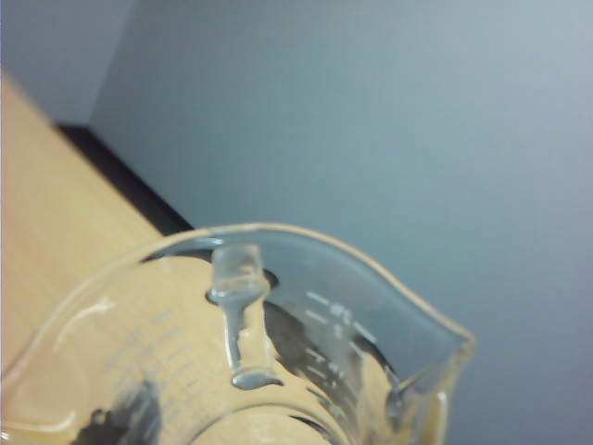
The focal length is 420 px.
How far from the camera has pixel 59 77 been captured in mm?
1959

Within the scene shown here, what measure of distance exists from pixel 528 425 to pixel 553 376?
0.18 m

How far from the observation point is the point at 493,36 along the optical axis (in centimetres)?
121.0

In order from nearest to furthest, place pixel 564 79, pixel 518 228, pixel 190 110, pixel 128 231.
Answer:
pixel 128 231 < pixel 564 79 < pixel 518 228 < pixel 190 110

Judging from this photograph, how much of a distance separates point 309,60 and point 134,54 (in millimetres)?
985

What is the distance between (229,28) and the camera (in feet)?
5.57

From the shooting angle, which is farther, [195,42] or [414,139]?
[195,42]

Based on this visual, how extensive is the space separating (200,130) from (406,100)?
2.979 ft

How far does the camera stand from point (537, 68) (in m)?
1.17

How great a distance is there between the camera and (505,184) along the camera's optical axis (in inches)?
48.98

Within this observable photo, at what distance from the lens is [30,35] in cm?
171.7

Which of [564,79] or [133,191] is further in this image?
[133,191]

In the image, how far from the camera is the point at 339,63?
1.46 metres

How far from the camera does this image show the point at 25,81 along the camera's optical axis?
6.012 feet

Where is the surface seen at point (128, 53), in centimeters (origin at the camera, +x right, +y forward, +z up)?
(-83.5, 203.9, 80.8)

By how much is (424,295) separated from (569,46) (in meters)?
0.82

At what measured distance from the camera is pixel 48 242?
518mm

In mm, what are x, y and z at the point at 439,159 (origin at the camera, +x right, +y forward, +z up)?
(433, 1327, 192)

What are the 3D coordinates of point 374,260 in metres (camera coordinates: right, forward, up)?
(0.256, 1.479, -0.137)

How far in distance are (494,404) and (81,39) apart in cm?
221.9

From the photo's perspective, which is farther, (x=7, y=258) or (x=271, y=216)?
(x=271, y=216)

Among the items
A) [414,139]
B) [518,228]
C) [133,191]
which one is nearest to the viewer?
[518,228]

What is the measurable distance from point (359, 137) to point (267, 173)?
0.41 meters
